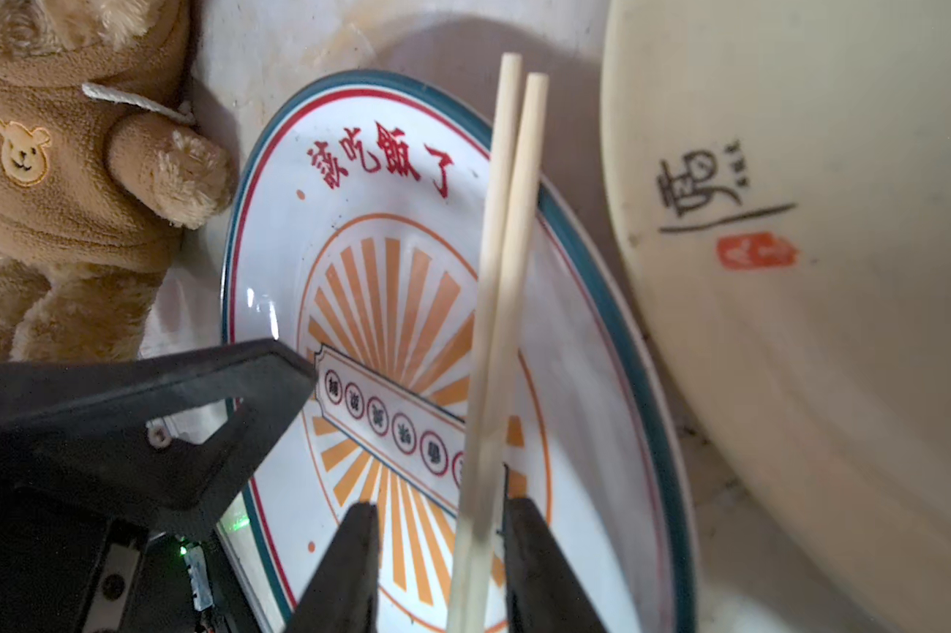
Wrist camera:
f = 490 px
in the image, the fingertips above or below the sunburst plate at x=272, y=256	Below.
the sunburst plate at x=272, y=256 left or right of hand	Left.
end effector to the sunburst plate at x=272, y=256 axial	110 mm.
